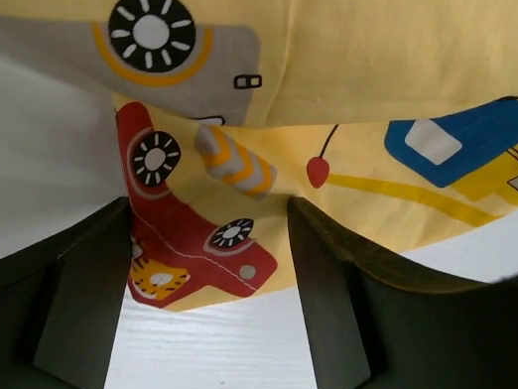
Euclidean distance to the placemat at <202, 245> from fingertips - 1.6 centimeters
